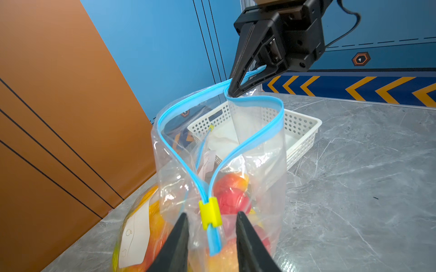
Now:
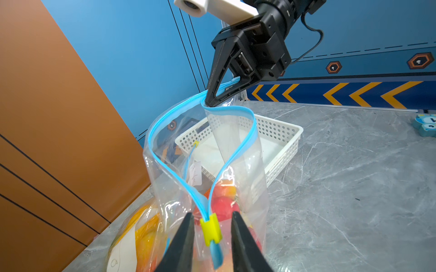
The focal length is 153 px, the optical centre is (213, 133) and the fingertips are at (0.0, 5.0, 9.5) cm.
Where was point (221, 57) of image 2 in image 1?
[250, 43]
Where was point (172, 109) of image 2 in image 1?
[188, 97]
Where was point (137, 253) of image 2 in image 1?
[150, 226]
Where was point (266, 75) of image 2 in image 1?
[294, 65]
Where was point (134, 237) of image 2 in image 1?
[147, 211]
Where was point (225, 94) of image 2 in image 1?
[249, 84]
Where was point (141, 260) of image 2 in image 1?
[153, 233]
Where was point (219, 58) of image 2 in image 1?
[247, 44]
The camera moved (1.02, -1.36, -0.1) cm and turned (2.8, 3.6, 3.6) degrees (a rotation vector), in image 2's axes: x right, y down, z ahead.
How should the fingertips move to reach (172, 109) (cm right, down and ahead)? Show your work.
Match in image 1: (188, 97)
Lens distortion: small, but non-square pixels can throw off triangulation
Depth by eye ≈ 18.8 cm
Right of the camera ≈ -5.1 cm
Down from the camera ≈ -2.8 cm
Offset = (right, down, depth) − fingertips = (-5.1, -2.8, 18.8) − (0.0, 5.0, 9.5) = (-5.1, -7.8, 9.3) cm
Between the fingers? no
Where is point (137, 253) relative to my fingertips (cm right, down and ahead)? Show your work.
Match in image 1: (150, 226)
Lens distortion: small
Corrected for the turn = (150, 226) rotated by (-2.8, -3.6, -3.6) degrees = (143, 244)
Shift in y = 244 − 253 = -9 px, too small to triangulate
Depth by eye ≈ 26.0 cm
Right of the camera ≈ -13.0 cm
Down from the camera ≈ 19.1 cm
Offset = (right, down, depth) − fingertips = (-13.0, 19.1, 26.0) − (0.0, 5.0, 9.5) = (-13.0, 14.1, 16.5) cm
Between the fingers? no
